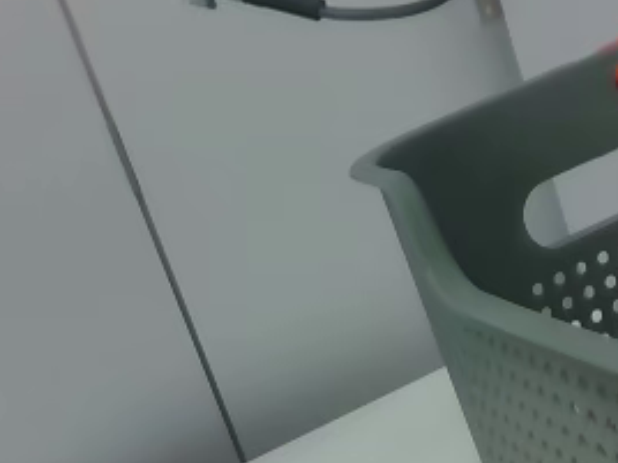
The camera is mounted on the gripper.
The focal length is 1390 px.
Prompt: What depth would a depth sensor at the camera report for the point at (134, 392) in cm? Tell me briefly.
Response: That's 87.3cm.

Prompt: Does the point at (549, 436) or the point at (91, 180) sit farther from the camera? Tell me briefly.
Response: The point at (91, 180), it's more distant.

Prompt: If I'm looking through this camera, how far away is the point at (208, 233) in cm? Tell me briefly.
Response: Roughly 87.4cm from the viewpoint.

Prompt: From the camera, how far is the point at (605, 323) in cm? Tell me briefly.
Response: Roughly 56.2cm.

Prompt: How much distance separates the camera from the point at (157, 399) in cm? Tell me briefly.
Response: Looks like 87.8cm.

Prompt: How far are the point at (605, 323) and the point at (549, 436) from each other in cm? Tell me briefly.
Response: Roughly 15.4cm in a straight line.

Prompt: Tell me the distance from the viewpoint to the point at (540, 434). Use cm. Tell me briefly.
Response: It's roughly 42.7cm from the lens.

